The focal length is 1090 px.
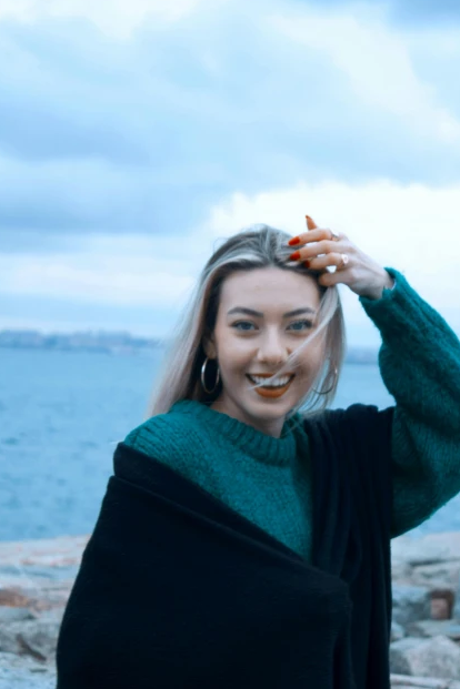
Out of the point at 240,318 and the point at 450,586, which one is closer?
the point at 240,318

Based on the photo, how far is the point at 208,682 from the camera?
2128mm

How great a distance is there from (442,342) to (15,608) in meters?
3.13

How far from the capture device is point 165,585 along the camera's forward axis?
2145 mm

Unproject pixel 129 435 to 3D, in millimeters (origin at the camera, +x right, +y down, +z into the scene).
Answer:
(-210, 190, 2273)

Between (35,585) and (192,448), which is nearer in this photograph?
(192,448)

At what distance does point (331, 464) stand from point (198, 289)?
493mm

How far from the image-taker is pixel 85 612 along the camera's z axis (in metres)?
2.15

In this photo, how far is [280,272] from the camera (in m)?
2.36

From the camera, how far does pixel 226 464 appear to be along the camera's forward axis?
228cm

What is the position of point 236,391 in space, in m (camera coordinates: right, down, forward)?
(0.01, 0.10, 2.37)

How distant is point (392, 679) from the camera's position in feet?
13.4

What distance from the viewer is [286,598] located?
2138mm

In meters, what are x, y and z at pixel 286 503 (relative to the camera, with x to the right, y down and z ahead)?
(0.12, 0.34, 2.33)

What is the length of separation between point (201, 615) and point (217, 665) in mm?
101

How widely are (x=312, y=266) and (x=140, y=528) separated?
2.20ft

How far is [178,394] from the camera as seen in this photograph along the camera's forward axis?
2464 millimetres

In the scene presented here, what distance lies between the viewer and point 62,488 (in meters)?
31.7

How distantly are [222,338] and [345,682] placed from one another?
0.77 metres

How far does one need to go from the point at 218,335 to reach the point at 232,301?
0.28ft
